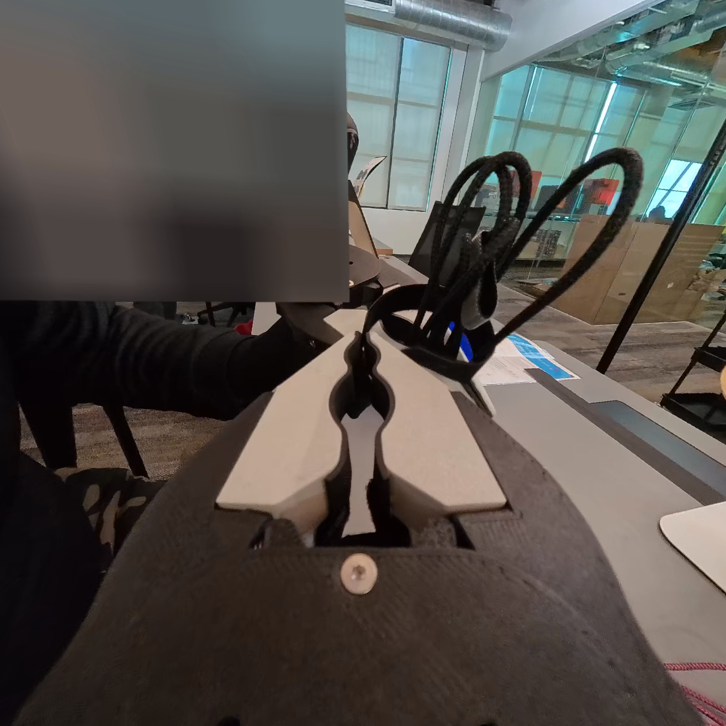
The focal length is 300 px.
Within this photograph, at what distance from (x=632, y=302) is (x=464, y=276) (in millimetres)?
1993

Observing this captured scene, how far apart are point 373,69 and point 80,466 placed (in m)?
5.38

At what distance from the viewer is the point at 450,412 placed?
8.7cm

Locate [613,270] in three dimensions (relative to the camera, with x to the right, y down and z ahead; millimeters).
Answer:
(2286, -840, 2780)

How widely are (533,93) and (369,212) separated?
9.310 feet

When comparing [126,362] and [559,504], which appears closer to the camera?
[559,504]

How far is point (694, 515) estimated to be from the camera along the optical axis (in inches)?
14.73

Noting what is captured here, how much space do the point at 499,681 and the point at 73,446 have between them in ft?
2.22

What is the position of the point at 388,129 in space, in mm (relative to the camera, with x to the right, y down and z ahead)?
(370, -3438, 4477)

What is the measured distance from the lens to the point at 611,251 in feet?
9.14

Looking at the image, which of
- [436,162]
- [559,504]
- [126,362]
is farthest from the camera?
[436,162]

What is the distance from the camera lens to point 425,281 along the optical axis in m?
1.43

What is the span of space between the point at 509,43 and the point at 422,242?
3856 mm

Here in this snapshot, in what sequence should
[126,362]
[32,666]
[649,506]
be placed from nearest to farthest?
1. [32,666]
2. [126,362]
3. [649,506]

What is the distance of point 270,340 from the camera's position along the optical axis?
0.27 metres

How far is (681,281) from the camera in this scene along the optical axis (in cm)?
303.8

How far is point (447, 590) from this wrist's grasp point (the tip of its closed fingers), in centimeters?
11.7

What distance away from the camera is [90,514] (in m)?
0.31

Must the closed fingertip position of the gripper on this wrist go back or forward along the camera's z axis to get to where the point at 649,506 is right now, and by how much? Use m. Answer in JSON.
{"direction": "forward", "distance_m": 0.234}

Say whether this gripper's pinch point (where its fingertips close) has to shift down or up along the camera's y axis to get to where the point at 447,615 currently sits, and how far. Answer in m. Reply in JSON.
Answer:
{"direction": "down", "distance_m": 0.052}

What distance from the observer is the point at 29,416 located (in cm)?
42.6

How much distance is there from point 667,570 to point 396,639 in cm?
45.4

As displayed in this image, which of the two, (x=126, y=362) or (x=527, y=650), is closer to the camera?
(x=527, y=650)

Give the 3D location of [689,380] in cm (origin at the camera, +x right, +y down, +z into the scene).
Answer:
(232.7, 12.5, 217.1)

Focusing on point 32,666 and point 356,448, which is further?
point 356,448

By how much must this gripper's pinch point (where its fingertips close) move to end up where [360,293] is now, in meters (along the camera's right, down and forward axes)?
(-0.002, -0.031, 0.049)

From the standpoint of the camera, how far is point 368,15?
325.4 centimetres
